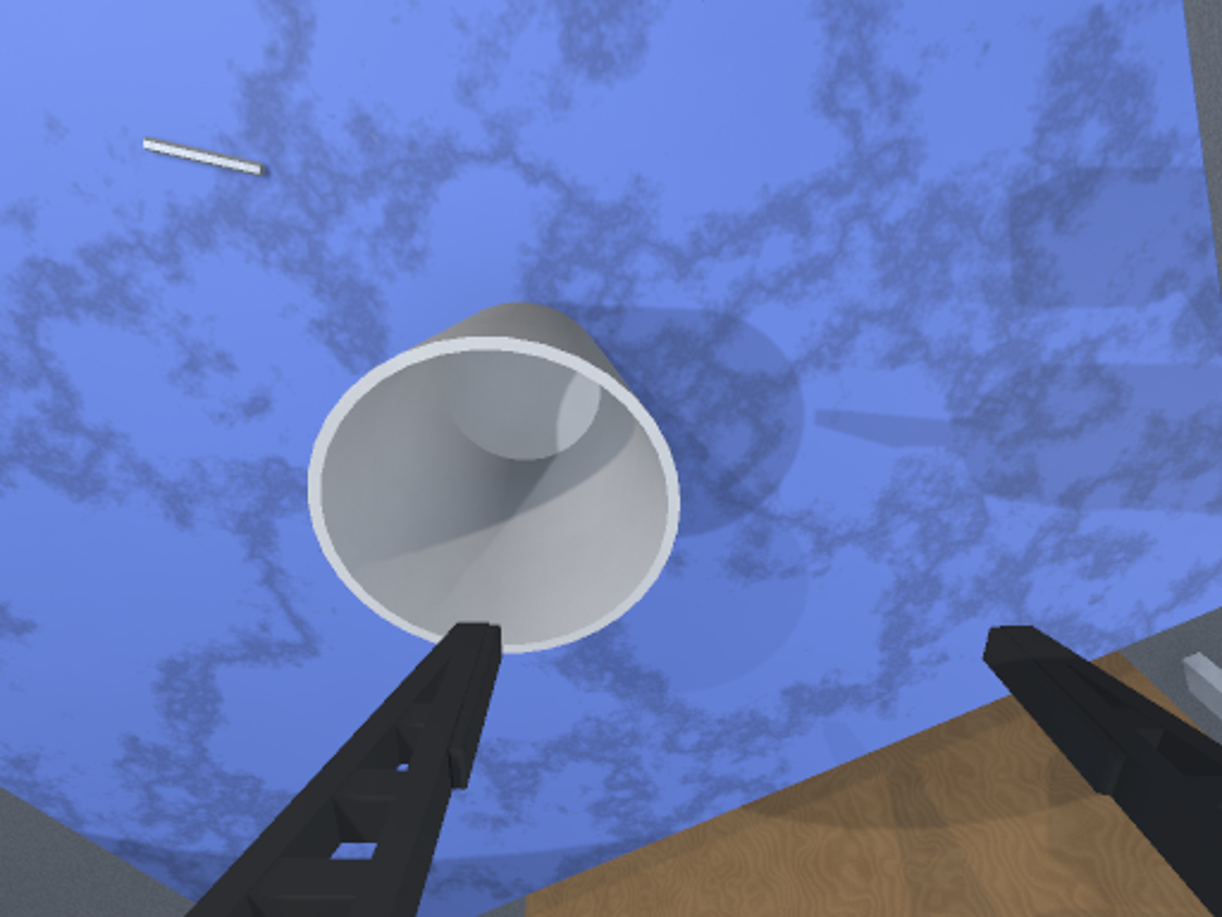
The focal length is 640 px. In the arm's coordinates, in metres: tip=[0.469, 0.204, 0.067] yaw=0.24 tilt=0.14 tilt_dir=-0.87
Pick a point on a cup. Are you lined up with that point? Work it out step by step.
Cup: pixel (495, 483)
Where the gripper would land: (638, 333)
Gap right in the image ~ -0.053 m
Gap up in the image ~ -0.050 m
Image right, in the arm's axes = (cos(yaw), sin(yaw)) = (cos(0.24), sin(0.24)) = (0.971, 0.238)
Image up, in the arm's axes = (-sin(yaw), cos(yaw)) = (-0.238, 0.971)
Move = gap right * image right + gap up * image up = -0.053 * (0.971, 0.238) + (-0.050) * (-0.238, 0.971) = (-0.040, -0.061) m
New position = tip + move = (0.469, 0.204) + (-0.040, -0.061) = (0.429, 0.143) m
Length of the move = sqrt((-0.040)**2 + (-0.061)**2) = 0.073 m
Lined up (within 0.02 m)? 0.073 >= 0.02, so no
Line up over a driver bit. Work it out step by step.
Driver bit: pixel (204, 156)
Where the gripper would land: (638, 333)
Gap right in the image ~ -0.137 m
Gap up in the image ~ 0.059 m
Image right, in the arm's axes = (cos(yaw), sin(yaw)) = (cos(0.24), sin(0.24)) = (0.971, 0.238)
Image up, in the arm's axes = (-sin(yaw), cos(yaw)) = (-0.238, 0.971)
Move = gap right * image right + gap up * image up = -0.137 * (0.971, 0.238) + 0.059 * (-0.238, 0.971) = (-0.147, 0.025) m
New position = tip + move = (0.469, 0.204) + (-0.147, 0.025) = (0.322, 0.229) m
Length of the move = sqrt((-0.147)**2 + 0.025**2) = 0.149 m
Already lined up (within 0.02 m)? 0.149 >= 0.02, so no
